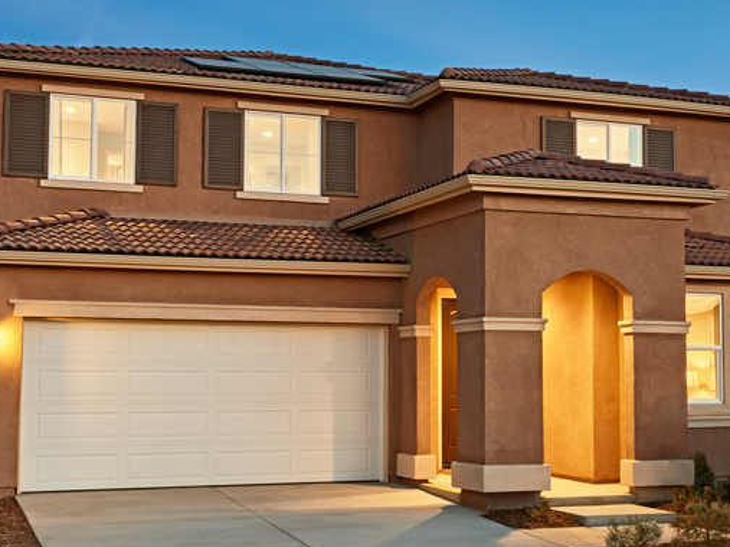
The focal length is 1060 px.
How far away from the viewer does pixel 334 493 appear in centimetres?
1420

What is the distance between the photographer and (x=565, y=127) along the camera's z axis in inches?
691

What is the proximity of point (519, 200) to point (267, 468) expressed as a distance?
17.6 feet

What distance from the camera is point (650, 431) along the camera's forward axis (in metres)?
13.2

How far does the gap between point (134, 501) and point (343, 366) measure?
3.67 meters

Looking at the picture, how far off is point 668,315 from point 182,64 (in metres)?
9.06

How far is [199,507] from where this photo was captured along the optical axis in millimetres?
12896

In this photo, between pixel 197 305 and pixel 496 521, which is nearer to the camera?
pixel 496 521

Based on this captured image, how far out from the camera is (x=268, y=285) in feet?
49.7

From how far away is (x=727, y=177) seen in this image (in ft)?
61.5

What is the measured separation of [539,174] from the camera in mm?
12751

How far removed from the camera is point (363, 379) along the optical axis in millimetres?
15531

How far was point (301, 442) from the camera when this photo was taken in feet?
50.0

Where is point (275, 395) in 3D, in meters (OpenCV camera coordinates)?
(-1.27, 1.74, 15.18)

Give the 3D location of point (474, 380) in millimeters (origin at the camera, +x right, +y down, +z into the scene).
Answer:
(1312, 1285, 12732)

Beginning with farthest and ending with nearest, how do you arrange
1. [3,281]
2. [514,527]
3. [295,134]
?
[295,134] → [3,281] → [514,527]

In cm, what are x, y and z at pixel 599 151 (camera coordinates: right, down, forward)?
(394, -204, 1783)

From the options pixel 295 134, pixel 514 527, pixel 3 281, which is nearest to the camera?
pixel 514 527

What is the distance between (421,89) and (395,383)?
16.2 ft

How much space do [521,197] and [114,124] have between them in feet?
22.7

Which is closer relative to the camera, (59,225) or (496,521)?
(496,521)

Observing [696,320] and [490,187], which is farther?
[696,320]

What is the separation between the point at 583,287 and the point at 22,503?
25.7 feet
